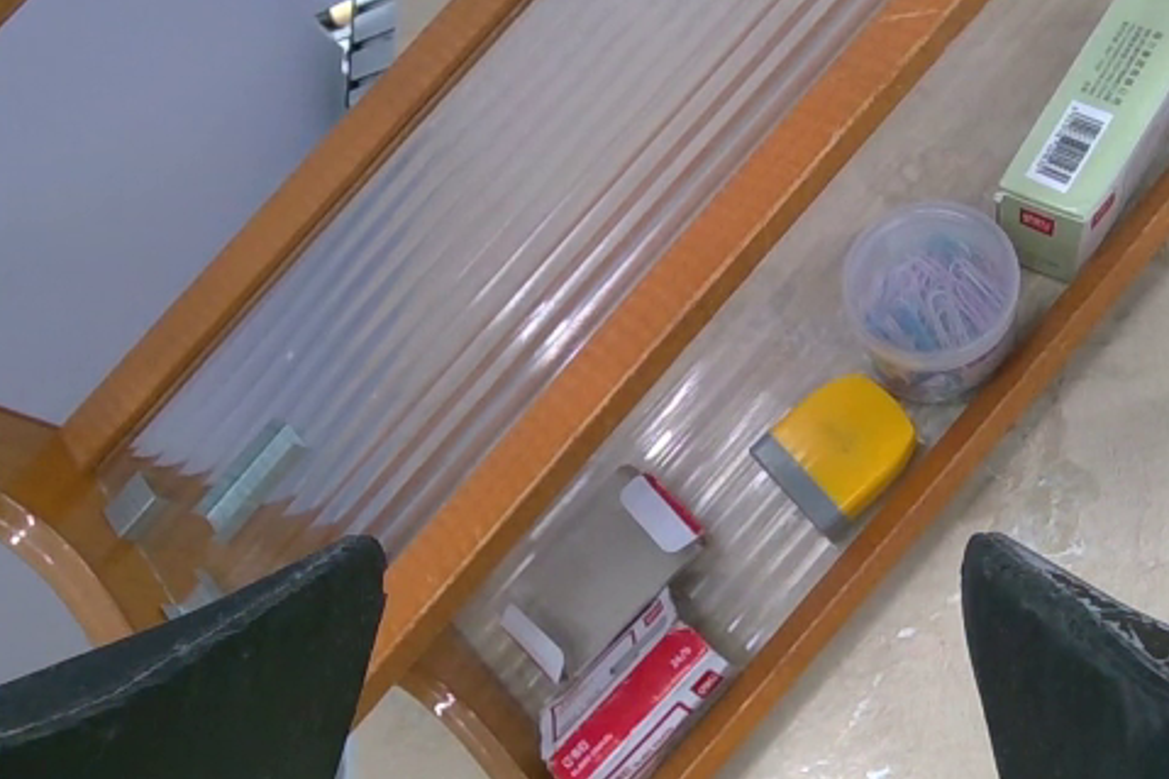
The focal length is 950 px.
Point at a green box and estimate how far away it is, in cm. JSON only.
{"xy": [1070, 181], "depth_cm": 31.7}
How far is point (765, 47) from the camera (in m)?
0.26
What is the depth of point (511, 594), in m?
0.38
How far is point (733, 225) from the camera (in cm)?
23.2
